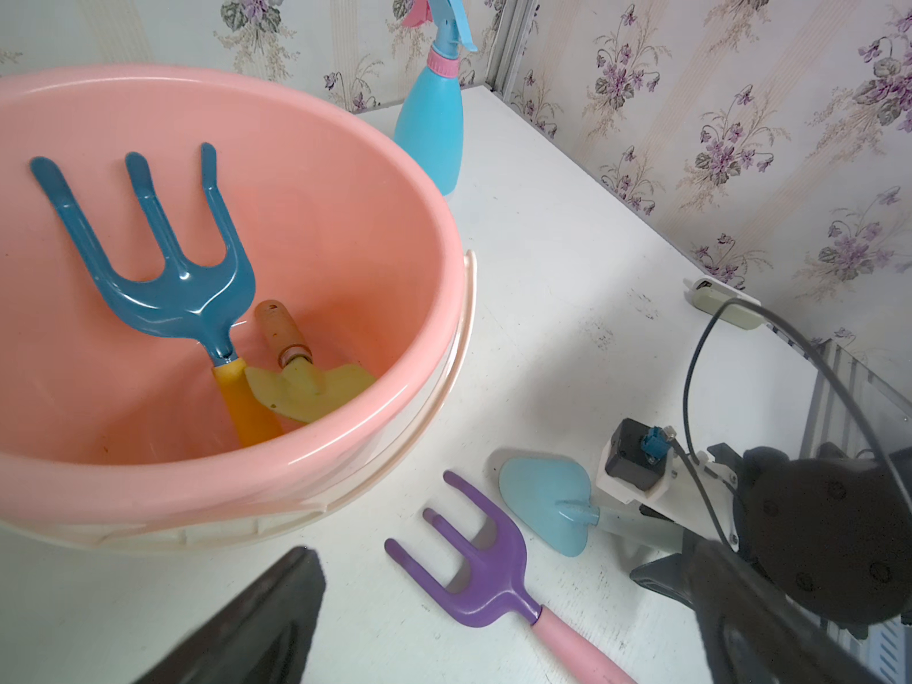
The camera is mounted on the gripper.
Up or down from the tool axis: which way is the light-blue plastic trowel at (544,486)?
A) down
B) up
A
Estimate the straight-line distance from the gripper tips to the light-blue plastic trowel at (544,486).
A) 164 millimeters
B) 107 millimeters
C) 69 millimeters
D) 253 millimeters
D
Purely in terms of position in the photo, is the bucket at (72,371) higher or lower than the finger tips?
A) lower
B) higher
B
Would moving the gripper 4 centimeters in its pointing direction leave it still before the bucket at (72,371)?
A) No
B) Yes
B
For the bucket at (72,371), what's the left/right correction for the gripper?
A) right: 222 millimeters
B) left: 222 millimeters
B
